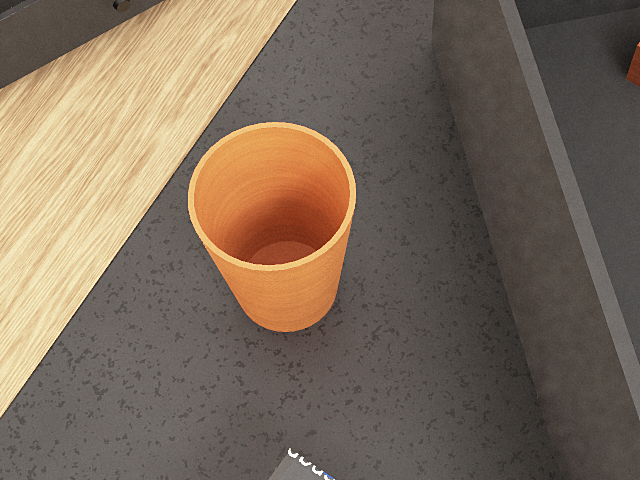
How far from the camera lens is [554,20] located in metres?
0.74

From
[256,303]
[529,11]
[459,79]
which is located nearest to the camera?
[256,303]

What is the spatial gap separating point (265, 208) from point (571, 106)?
0.20 meters

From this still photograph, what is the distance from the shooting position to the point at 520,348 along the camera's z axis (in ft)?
2.14

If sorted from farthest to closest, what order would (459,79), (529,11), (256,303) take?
(529,11) → (459,79) → (256,303)

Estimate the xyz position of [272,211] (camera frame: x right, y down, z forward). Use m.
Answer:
(-0.027, -0.016, 0.656)

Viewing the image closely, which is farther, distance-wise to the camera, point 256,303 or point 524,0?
point 524,0

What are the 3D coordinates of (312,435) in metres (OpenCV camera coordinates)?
(-0.004, 0.106, 0.636)

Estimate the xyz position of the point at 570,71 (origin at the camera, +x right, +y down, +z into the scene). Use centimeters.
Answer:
(15.5, -10.5, 72.8)

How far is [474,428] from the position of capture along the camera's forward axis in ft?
2.08

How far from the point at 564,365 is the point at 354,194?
0.13 meters

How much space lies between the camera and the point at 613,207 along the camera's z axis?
685 mm

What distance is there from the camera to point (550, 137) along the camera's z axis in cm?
51.5

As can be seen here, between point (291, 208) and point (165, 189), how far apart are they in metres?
0.09

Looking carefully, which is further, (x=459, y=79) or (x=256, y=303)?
(x=459, y=79)

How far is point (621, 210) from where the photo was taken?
0.68m

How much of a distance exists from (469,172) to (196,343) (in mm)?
192

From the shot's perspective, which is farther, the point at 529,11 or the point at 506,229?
the point at 529,11

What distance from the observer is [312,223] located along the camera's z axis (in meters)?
0.66

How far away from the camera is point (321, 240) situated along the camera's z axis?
66.6 cm

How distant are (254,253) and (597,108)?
0.23m

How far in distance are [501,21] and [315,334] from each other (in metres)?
0.21

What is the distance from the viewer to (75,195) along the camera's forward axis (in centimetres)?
177.3
